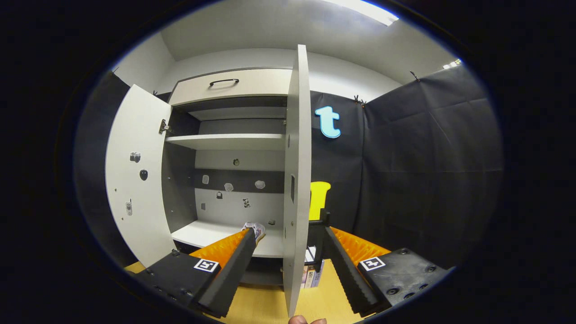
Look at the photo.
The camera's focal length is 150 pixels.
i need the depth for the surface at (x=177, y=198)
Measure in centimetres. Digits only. 49.4
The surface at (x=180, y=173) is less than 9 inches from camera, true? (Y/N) N.
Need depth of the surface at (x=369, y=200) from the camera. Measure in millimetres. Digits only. 940
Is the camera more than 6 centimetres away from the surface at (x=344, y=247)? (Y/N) Y.
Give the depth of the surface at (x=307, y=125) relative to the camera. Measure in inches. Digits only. 6.6
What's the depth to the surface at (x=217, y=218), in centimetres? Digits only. 65.5
